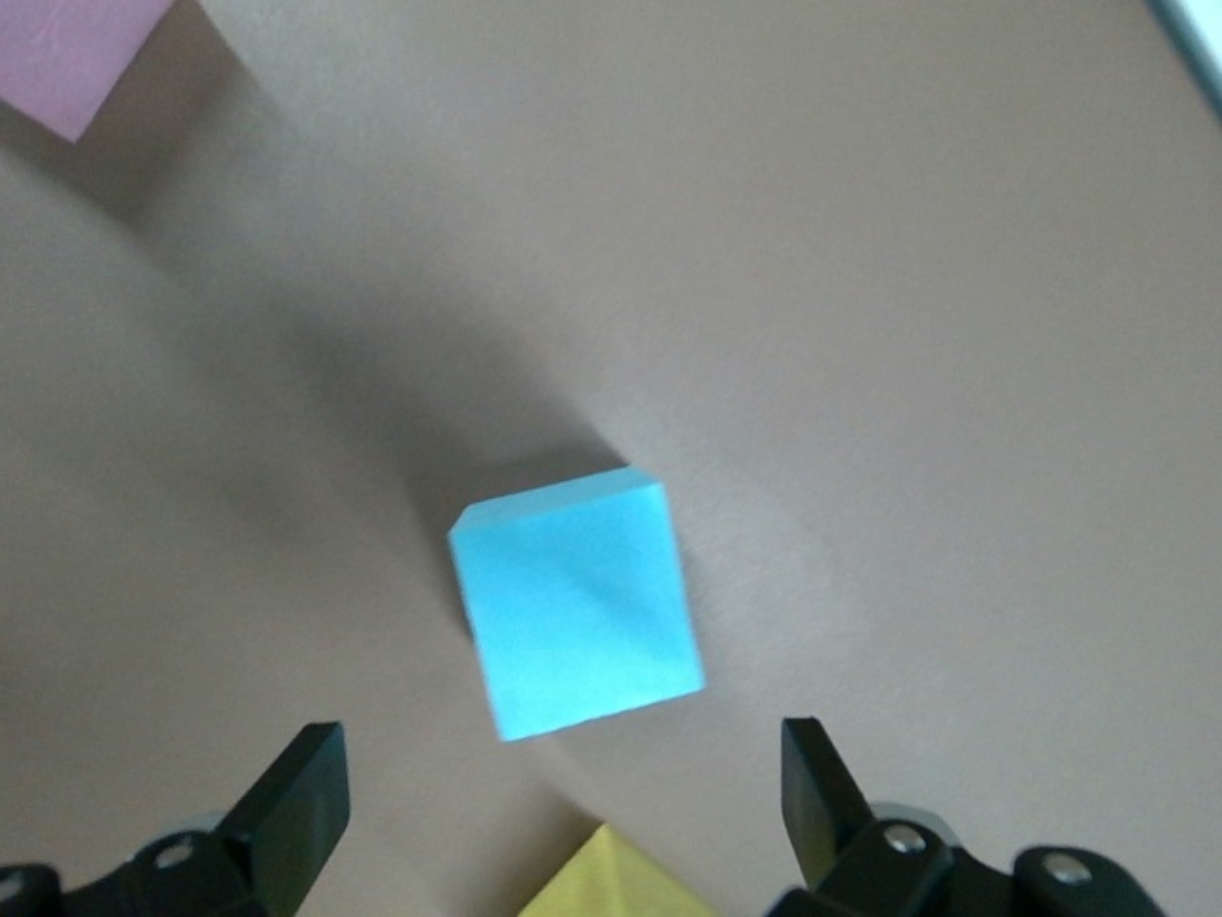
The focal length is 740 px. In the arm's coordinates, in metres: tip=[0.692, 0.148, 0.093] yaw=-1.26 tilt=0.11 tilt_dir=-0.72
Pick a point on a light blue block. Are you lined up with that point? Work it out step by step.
Light blue block: at (569, 574)
Where the gripper would land: (561, 671)
Gap right in the picture ≈ 0.003 m
Gap up in the picture ≈ 0.028 m
Picture right, in the arm's axes = (cos(yaw), sin(yaw)) = (cos(-1.26), sin(-1.26)) = (0.306, -0.952)
Picture up, in the arm's axes = (-sin(yaw), cos(yaw)) = (0.952, 0.306)
Move = gap right * picture right + gap up * picture up = 0.003 * (0.306, -0.952) + 0.028 * (0.952, 0.306) = (0.028, 0.006) m
New position = tip + move = (0.692, 0.148) + (0.028, 0.006) = (0.720, 0.154) m
Length of the move = sqrt(0.028^2 + 0.006^2) = 0.029 m
Lined up (within 0.02 m)? 0.029 >= 0.02, so no
